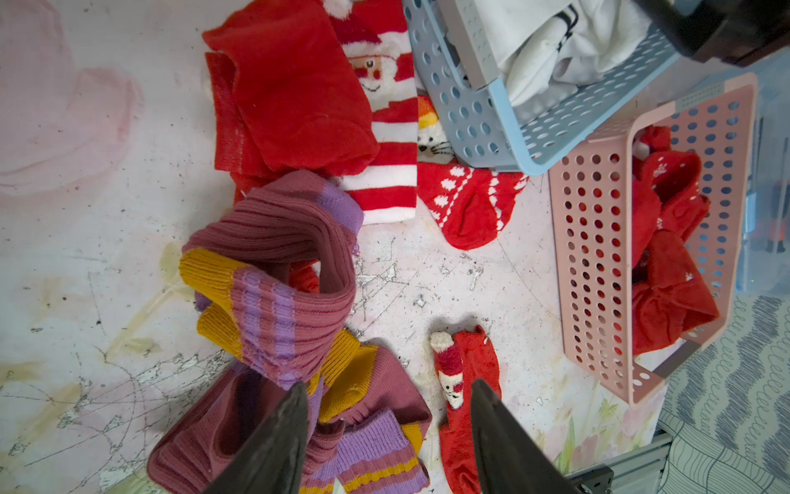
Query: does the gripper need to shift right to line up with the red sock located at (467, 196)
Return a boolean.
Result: true
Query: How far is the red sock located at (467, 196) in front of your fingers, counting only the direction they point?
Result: approx. 7.1 in
